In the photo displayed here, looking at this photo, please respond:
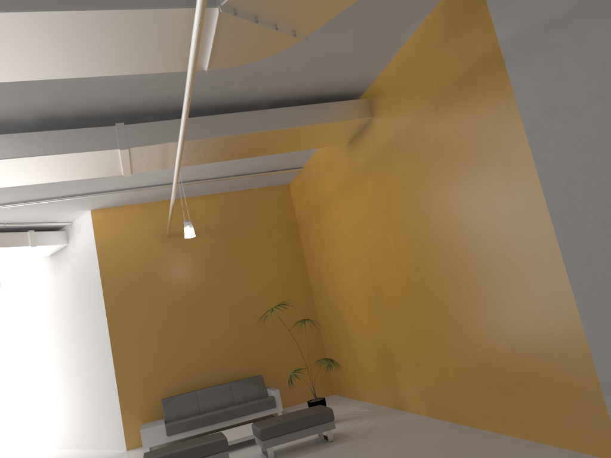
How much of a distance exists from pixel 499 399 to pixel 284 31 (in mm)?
4264

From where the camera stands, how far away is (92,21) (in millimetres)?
3959

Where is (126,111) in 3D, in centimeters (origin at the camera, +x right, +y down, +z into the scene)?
(-217, -142, 643)

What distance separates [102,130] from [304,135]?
261 centimetres

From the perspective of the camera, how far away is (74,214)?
1026cm

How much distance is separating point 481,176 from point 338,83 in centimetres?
253

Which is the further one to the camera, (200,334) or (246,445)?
(200,334)

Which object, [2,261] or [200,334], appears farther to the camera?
[2,261]

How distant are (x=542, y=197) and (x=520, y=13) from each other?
1.63 metres

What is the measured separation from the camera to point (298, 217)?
36.8 ft

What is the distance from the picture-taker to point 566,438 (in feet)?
15.5

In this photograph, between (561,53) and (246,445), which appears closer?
(561,53)

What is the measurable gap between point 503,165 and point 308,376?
6.96m

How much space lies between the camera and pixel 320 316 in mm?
10826

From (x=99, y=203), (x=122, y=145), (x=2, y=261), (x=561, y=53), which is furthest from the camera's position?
(x=2, y=261)

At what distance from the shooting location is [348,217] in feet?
28.3

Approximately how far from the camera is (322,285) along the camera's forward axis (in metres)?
10.4

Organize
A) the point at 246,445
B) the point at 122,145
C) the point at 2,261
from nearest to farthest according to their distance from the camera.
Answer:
the point at 122,145
the point at 246,445
the point at 2,261

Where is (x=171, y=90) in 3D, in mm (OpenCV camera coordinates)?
(-1557, -1605, 6149)

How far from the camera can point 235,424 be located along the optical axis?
31.9 feet

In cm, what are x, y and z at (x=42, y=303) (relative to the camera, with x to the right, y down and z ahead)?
(-592, 168, 1189)

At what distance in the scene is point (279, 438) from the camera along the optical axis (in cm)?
670

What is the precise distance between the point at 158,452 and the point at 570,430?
15.1 feet
